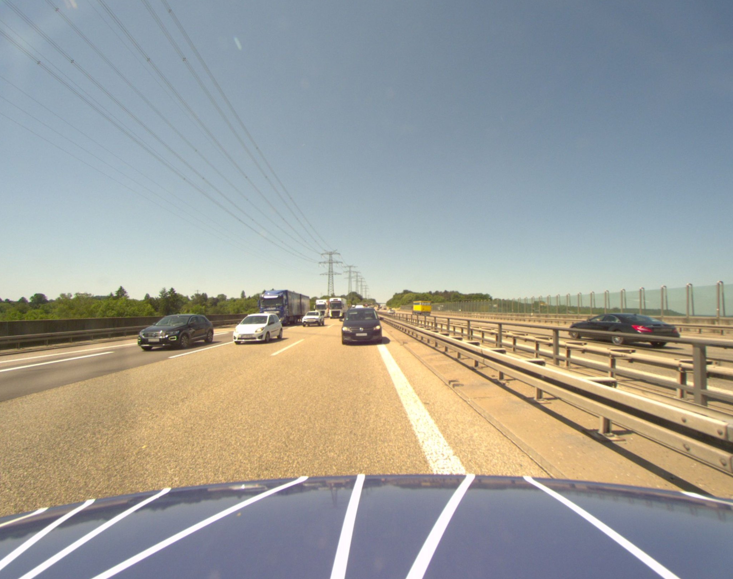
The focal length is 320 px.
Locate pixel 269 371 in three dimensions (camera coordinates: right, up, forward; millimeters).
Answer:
(-2724, -2290, 8837)

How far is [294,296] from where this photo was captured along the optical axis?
3800 centimetres

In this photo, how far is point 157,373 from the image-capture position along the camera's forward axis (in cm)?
889

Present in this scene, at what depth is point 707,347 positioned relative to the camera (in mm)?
10483

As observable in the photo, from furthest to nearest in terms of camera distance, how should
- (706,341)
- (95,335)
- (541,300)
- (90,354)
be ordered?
(541,300), (95,335), (90,354), (706,341)

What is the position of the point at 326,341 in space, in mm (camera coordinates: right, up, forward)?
(-2105, -2710, 16519)

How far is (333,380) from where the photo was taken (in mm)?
7478

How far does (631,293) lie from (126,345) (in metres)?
39.6

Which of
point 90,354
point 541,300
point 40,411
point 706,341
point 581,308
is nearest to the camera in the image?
point 40,411

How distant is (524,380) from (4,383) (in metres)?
12.2

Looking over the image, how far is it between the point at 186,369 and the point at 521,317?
4680 cm

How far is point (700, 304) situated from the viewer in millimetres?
23564

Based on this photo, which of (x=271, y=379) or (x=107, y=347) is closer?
(x=271, y=379)

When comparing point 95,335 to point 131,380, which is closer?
point 131,380

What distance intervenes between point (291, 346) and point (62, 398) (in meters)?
8.93

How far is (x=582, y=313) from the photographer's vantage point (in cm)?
3579

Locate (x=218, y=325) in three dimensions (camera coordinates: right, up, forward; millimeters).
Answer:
(-17009, -4105, 36585)

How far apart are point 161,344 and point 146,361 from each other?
223 centimetres

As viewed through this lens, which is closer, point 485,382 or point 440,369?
point 485,382

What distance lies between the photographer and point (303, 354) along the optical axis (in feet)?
39.1

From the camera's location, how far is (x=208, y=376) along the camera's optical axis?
8410 millimetres

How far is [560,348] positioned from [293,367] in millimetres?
7199

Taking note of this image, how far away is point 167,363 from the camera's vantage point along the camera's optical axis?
1071 centimetres
